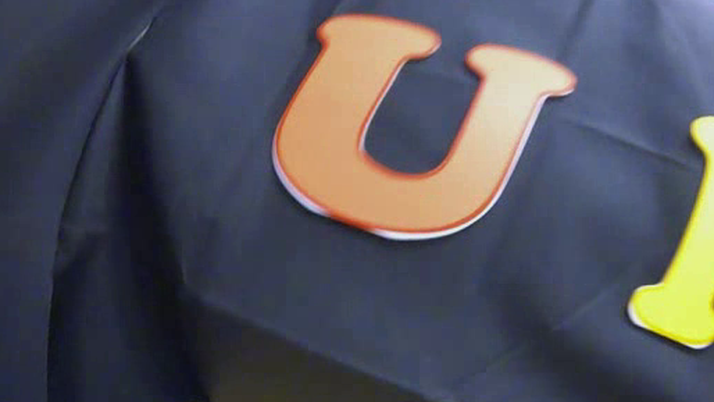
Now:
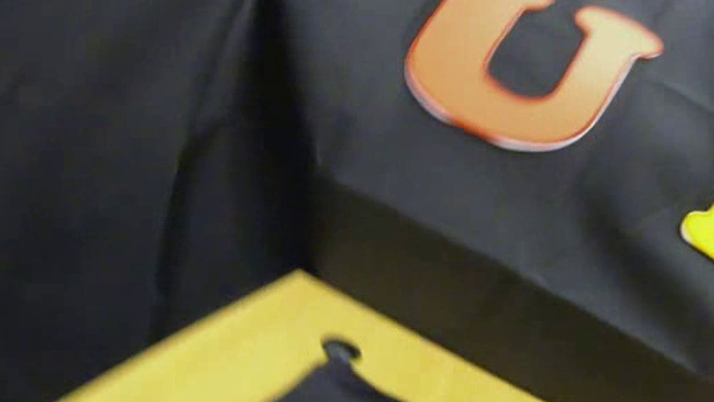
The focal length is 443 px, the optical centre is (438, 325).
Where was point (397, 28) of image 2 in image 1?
[264, 107]
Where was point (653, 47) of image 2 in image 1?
[564, 82]
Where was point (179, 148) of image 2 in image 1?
[61, 264]
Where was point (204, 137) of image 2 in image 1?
[84, 251]
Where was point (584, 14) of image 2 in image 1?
[476, 56]
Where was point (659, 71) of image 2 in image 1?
[575, 110]
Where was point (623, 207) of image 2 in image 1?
[551, 296]
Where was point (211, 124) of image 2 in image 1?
[89, 236]
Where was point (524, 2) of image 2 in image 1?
[404, 53]
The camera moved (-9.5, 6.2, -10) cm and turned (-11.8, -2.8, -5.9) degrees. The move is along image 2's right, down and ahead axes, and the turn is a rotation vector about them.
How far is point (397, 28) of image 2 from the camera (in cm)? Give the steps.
In image 1: (264, 107)
Lens distortion: too large to triangulate
Estimated depth ≈ 46.5 cm
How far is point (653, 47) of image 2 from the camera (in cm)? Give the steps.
In image 1: (564, 82)
Lens distortion: too large to triangulate
Estimated depth ≈ 42.2 cm
